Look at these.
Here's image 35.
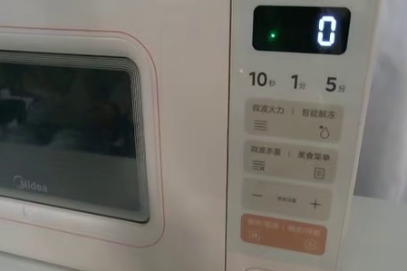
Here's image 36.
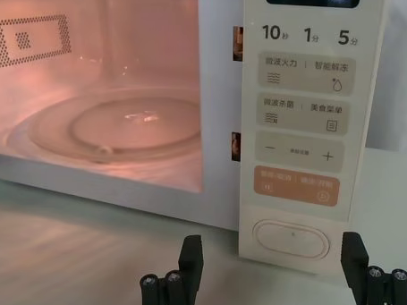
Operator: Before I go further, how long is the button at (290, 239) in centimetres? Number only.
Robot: 5.7
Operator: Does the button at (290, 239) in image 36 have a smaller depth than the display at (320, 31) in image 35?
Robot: nope
